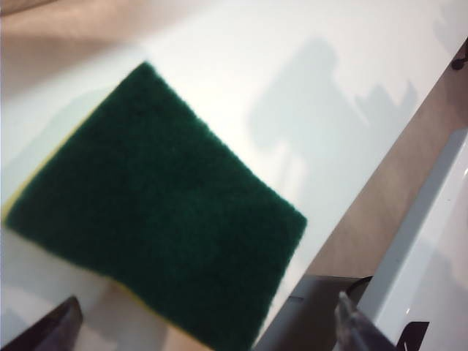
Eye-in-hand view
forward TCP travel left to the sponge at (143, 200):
3.1 cm.
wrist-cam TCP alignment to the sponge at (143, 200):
Left 2.4 cm; up 1.7 cm.
